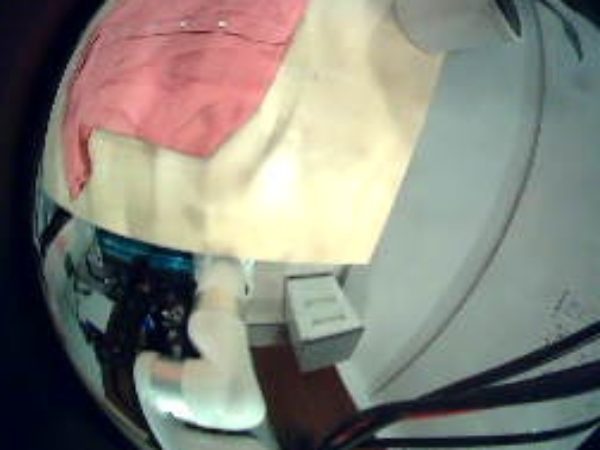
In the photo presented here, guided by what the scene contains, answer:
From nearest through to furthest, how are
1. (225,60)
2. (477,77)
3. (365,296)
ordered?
1. (225,60)
2. (477,77)
3. (365,296)

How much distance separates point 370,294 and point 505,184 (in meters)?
0.941

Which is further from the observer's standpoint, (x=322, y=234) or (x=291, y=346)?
(x=291, y=346)

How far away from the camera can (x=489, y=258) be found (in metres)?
0.404

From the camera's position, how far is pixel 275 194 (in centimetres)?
31.9

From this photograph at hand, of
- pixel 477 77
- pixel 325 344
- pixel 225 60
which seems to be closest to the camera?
pixel 225 60

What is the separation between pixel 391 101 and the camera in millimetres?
264

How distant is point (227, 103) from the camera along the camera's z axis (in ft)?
0.778

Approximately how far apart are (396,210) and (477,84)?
2.495 ft

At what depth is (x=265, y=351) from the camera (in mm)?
1397

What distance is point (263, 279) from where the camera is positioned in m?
1.322

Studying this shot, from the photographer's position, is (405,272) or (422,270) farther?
(405,272)

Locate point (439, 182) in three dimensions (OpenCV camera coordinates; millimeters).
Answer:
(601, -181, 606)

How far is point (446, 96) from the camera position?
1.694 ft

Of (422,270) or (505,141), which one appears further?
(422,270)

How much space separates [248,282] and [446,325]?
0.794 meters

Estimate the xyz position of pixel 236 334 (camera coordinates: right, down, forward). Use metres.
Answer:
(-0.097, 0.155, 0.238)

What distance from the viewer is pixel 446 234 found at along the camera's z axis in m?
0.580

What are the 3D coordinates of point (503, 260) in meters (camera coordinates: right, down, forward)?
(0.674, 0.156, 0.349)

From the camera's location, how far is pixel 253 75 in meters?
0.216

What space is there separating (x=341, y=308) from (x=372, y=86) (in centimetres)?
115.8

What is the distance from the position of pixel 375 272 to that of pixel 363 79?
1.000m

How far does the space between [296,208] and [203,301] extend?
0.736ft
